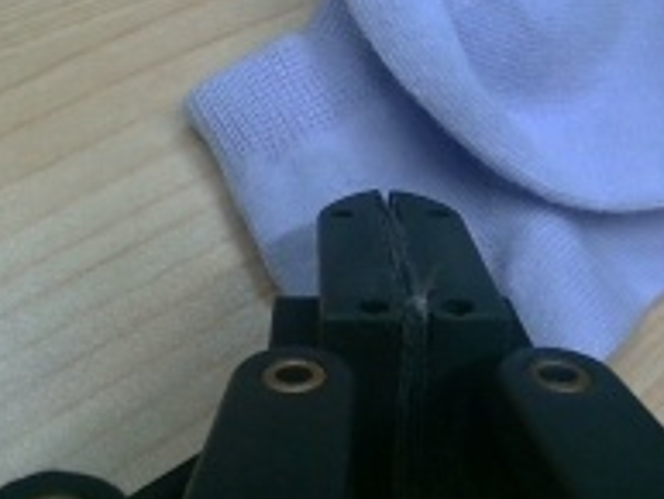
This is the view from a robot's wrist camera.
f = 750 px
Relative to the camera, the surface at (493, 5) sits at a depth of 13 centimeters.
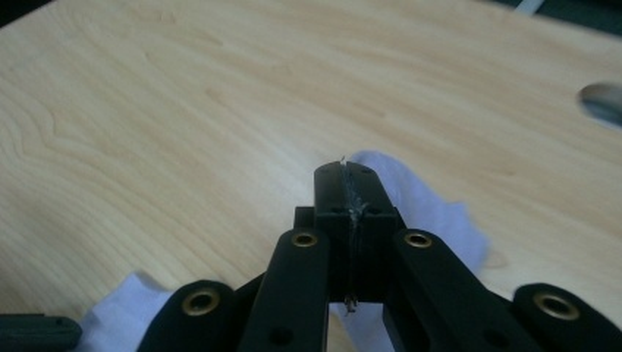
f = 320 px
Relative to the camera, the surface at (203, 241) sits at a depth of 20 centimeters.
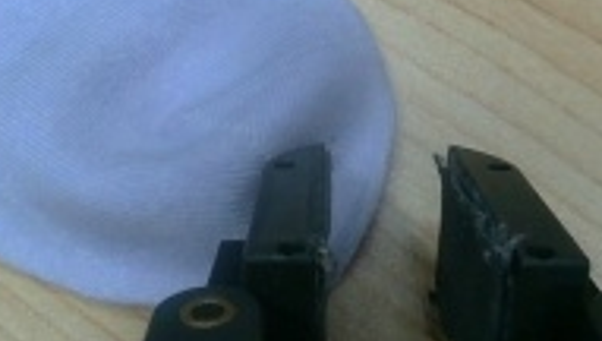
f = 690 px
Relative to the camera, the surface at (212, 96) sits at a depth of 12 centimeters.
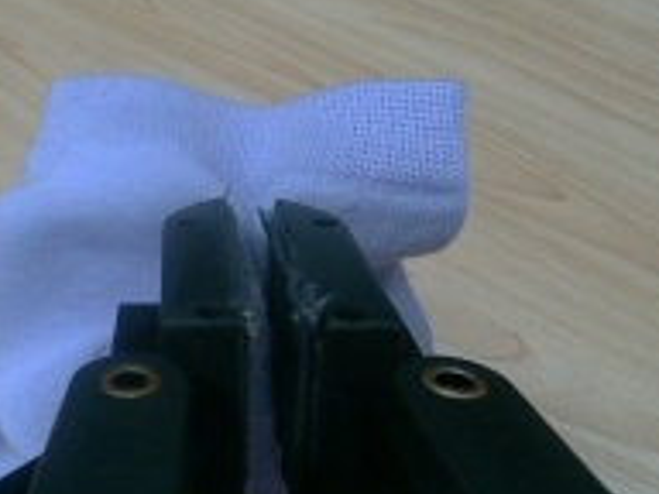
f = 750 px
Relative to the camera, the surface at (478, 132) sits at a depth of 30 centimeters.
